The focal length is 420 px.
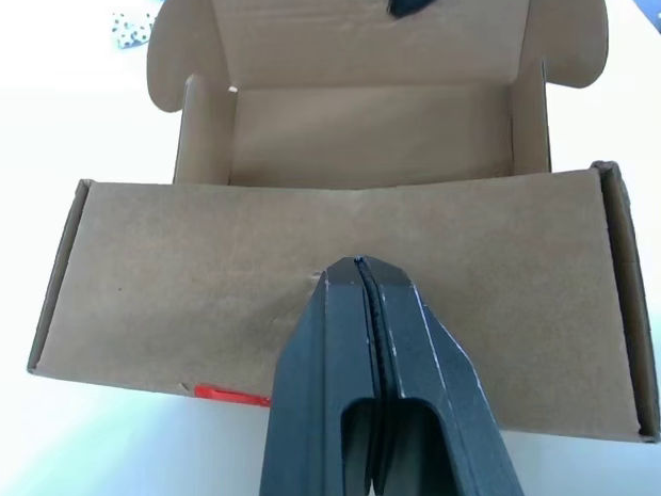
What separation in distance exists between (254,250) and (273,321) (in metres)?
0.02

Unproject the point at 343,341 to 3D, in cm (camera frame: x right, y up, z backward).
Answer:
(0.2, -1.4, -6.4)

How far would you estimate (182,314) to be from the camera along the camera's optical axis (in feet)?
0.35

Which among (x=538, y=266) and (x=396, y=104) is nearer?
(x=538, y=266)

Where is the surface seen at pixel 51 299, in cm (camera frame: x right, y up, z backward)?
(-7.5, -1.4, -11.3)

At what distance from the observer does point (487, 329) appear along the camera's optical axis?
0.10 m

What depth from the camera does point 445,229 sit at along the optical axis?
4.15 inches

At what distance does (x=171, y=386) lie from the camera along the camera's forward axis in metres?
0.10

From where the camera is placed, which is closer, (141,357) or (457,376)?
(457,376)

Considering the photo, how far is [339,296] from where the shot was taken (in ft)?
0.24

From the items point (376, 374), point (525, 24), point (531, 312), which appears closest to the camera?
point (376, 374)

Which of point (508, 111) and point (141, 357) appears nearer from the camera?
point (141, 357)

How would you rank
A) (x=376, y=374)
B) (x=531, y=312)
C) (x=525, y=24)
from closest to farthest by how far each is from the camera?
(x=376, y=374)
(x=531, y=312)
(x=525, y=24)

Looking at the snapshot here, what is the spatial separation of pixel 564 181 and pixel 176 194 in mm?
104

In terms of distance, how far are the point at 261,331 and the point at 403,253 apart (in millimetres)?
40

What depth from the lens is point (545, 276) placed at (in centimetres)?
9.7

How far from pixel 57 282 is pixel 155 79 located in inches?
4.94

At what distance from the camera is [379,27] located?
213 millimetres

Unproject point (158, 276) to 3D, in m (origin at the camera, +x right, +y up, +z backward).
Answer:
(-0.045, -0.008, -0.110)

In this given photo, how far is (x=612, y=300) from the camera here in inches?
3.63

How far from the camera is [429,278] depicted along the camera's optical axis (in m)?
0.10
